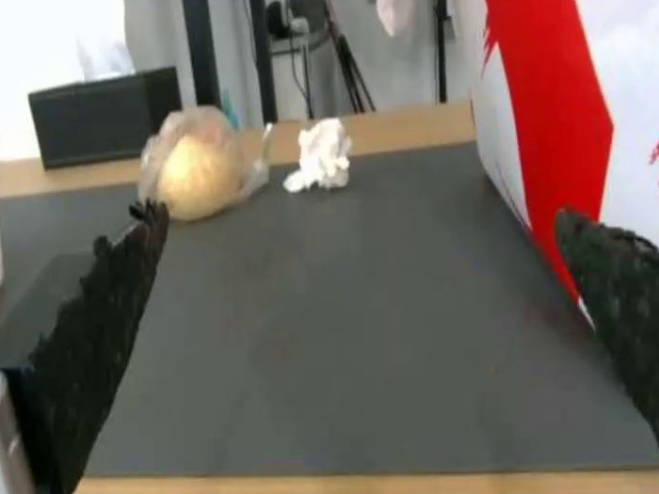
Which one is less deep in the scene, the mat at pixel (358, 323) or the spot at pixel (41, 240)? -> The mat at pixel (358, 323).
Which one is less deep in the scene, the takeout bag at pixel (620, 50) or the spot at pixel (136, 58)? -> The takeout bag at pixel (620, 50).
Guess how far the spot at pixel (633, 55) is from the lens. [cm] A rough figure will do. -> 16cm.
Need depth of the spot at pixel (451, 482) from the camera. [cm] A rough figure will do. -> 17cm.
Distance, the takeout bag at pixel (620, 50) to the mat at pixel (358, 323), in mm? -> 159mm.
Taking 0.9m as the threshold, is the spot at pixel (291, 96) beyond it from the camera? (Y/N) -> Y.
